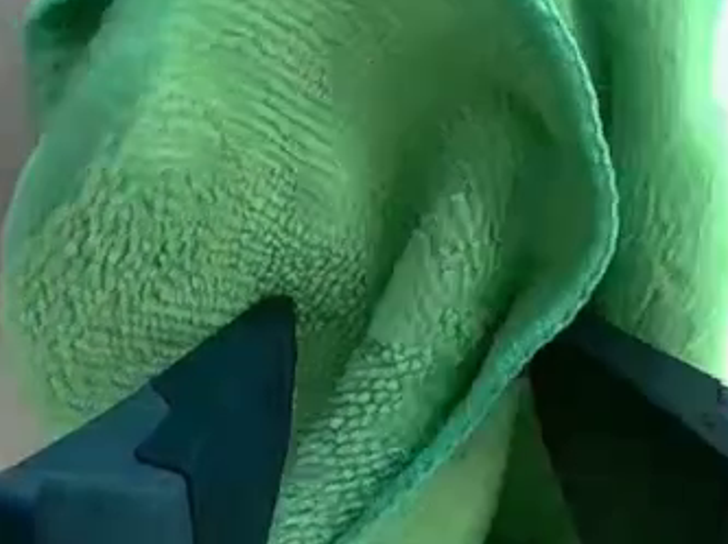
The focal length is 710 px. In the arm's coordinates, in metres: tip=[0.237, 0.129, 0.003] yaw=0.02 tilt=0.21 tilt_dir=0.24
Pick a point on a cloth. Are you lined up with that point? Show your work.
Cloth: pixel (390, 193)
Going straight down, the gripper lands at: (432, 328)
Offset right in the picture ~ -0.008 m
Offset up in the picture ~ 0.022 m
Picture right, in the arm's axes = (cos(yaw), sin(yaw)) = (cos(0.02), sin(0.02)) = (1.000, 0.020)
Picture up, in the arm's axes = (-sin(yaw), cos(yaw)) = (-0.020, 1.000)
Move = offset right * picture right + offset up * picture up = -0.008 * (1.000, 0.020) + 0.022 * (-0.020, 1.000) = (-0.008, 0.022) m
New position = tip + move = (0.237, 0.129) + (-0.008, 0.022) = (0.229, 0.151) m
Length of the move = sqrt((-0.008)**2 + 0.022**2) = 0.023 m
Lined up (within 0.02 m)? 0.023 >= 0.02, so no
